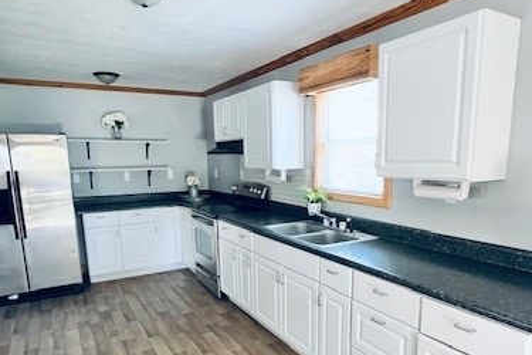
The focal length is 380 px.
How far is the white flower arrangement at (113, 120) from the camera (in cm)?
479.7
